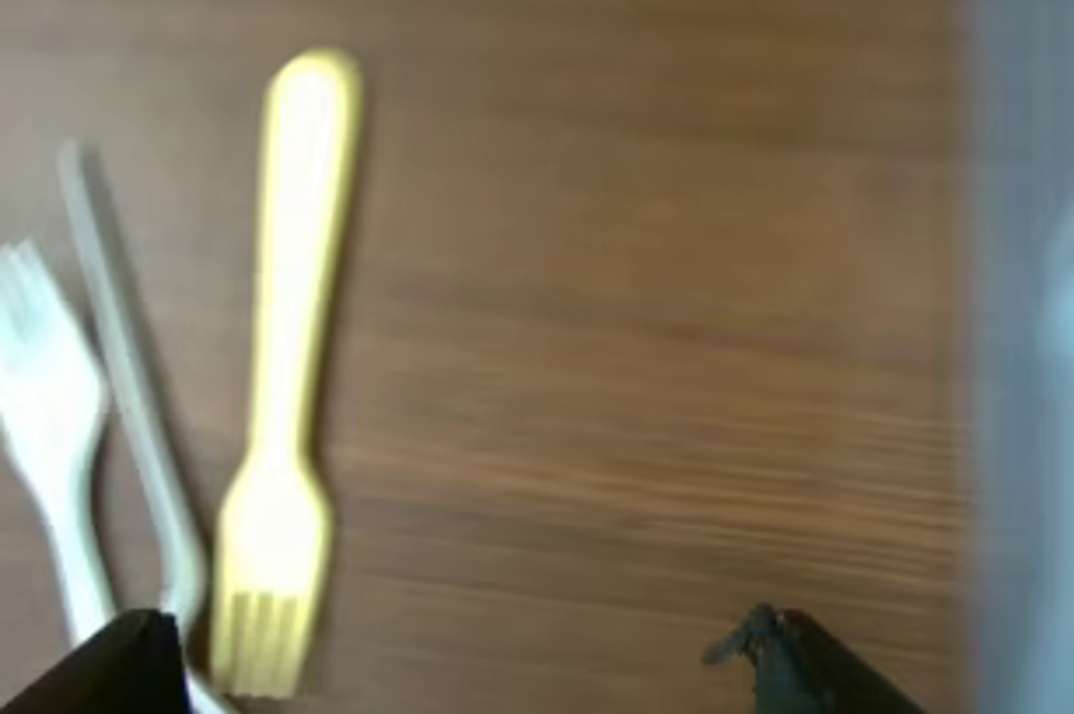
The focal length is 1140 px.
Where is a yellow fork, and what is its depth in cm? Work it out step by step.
Position in the image: (278, 523)
Edges: (264, 693), (306, 54)
Size in the image = sqrt((306 - 264)**2 + (693 - 54)**2) = 640 px
Physical size ~ 16.5 cm
Distance from the camera = focal length * physical size / size in the image = 1140 * 16.5 / 640 = 29.4 cm
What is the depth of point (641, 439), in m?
0.29
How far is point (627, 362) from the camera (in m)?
0.29
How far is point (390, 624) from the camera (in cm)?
28.4
